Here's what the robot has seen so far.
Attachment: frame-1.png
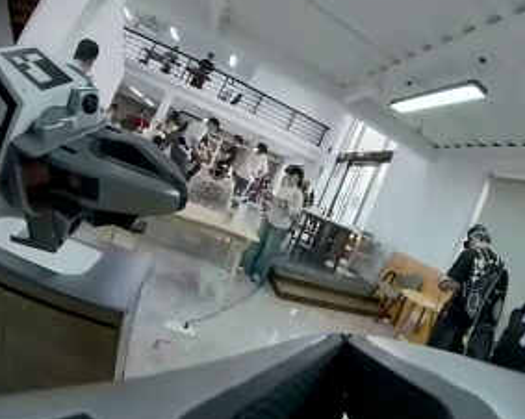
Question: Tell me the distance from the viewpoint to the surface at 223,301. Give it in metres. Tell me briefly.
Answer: Somewhere near 2.59 m.

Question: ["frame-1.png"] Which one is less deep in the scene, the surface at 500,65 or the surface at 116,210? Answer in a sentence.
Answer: The surface at 116,210 is nearer the lens.

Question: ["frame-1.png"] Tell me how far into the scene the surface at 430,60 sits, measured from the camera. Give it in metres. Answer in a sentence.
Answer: The camera is 1.82 m from the surface at 430,60.

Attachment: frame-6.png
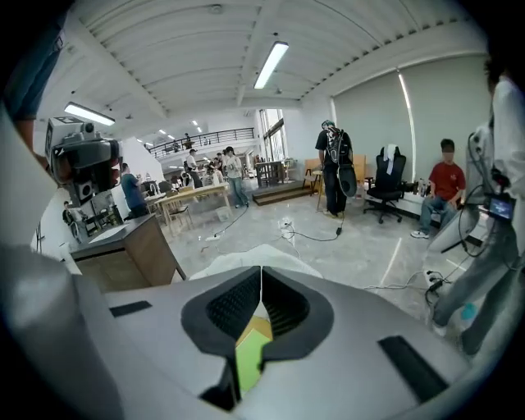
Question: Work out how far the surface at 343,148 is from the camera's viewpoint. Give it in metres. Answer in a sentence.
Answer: I'd estimate 1.35 m.

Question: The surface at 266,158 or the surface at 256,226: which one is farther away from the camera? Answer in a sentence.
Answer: The surface at 266,158 is further.

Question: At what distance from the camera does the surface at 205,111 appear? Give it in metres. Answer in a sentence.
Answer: The depth is 2.36 m.

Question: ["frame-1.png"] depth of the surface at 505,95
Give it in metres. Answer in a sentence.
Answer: That's 1.75 m.

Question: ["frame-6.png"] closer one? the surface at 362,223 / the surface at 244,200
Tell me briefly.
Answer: The surface at 362,223, I think.

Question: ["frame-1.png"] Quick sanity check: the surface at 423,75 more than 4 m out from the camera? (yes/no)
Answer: No.

